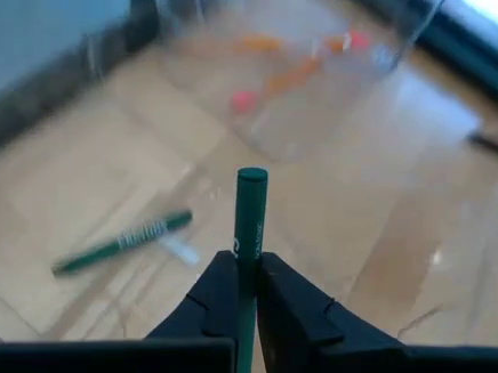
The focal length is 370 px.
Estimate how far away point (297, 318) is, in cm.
6.6
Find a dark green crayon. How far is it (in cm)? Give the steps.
Location: (175, 221)
Edge pixels: (53, 273), (191, 214)
Apparent span = √((191 − 53)² + (273 − 214)²) = 150 px
Real span ≈ 9.1 cm
Depth = focal length × real span / apparent span = 370 × 9.1 / 150 = 22.4 cm
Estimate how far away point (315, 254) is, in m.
0.265
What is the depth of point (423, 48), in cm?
41.6
